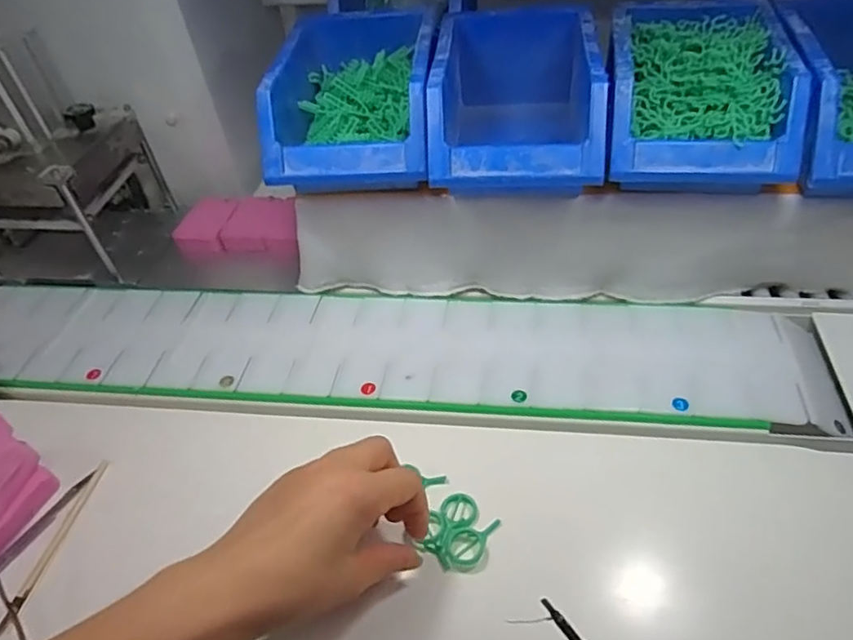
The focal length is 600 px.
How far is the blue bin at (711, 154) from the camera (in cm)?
45.3
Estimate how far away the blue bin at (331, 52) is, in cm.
48.6
